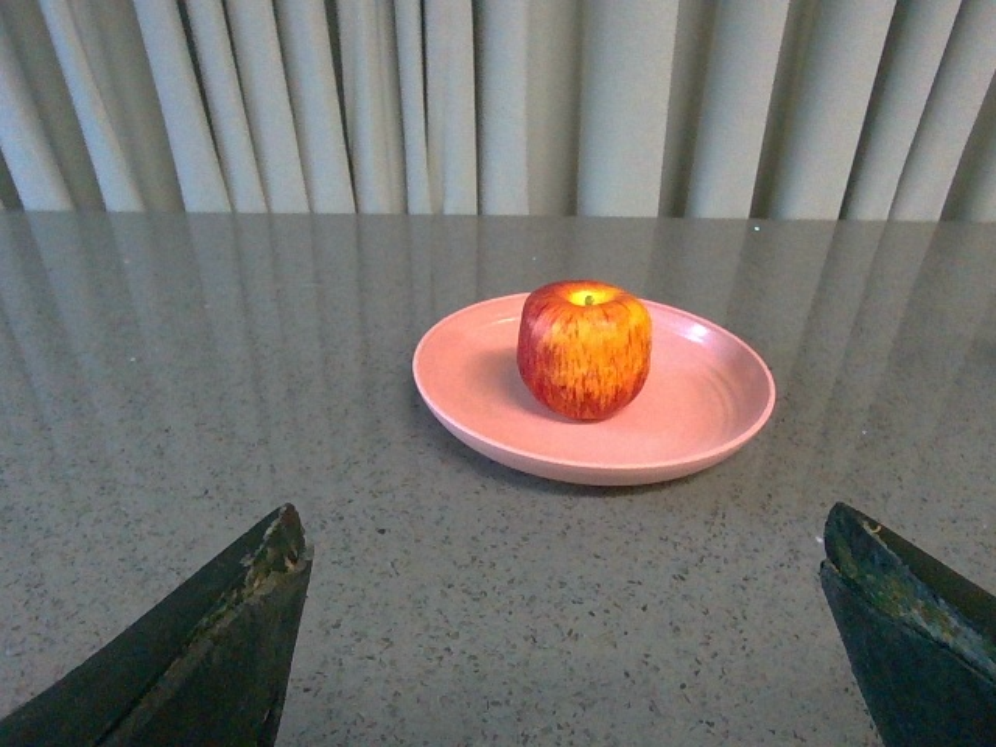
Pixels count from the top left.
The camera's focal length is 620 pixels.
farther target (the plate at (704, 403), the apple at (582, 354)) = plate
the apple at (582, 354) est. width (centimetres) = 7
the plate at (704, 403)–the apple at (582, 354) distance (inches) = 4
